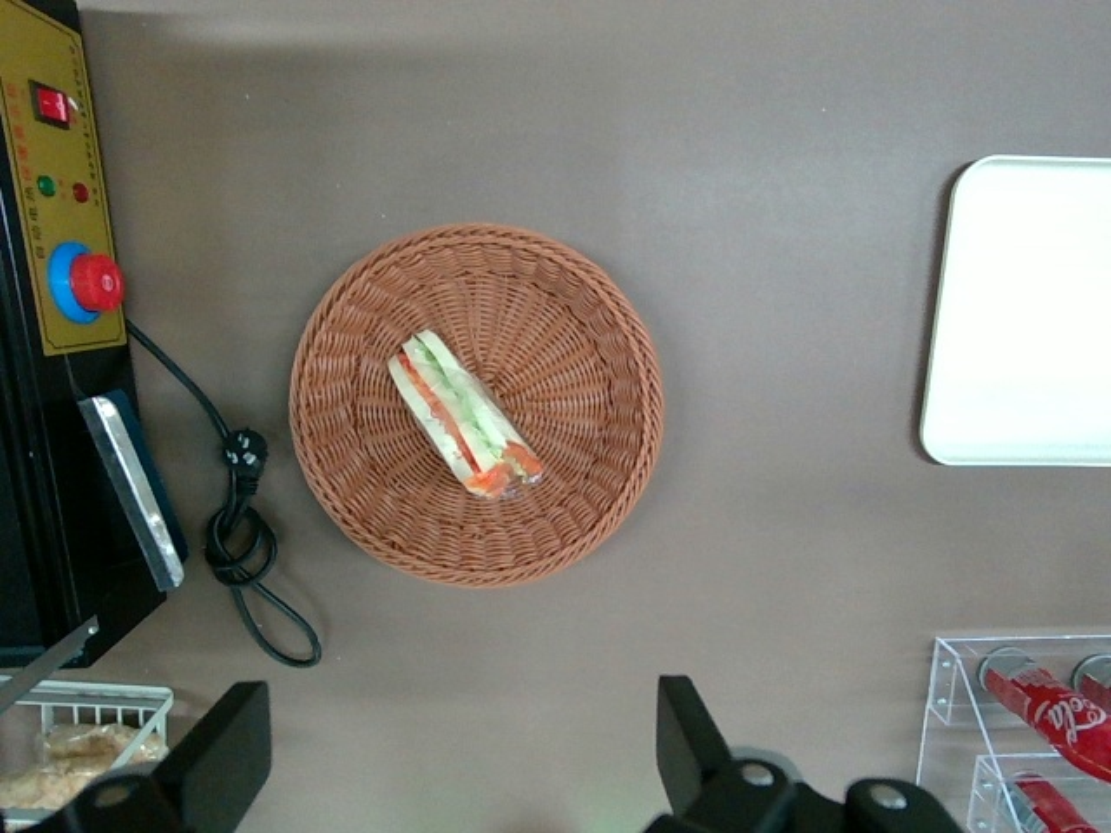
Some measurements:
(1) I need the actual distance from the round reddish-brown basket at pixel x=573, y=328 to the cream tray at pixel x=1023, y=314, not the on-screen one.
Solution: 39.7 cm.
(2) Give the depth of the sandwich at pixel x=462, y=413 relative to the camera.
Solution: 49.4 cm.
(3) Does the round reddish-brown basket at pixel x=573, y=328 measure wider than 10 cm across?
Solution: Yes.
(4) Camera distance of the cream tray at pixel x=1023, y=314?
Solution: 58.8 cm.
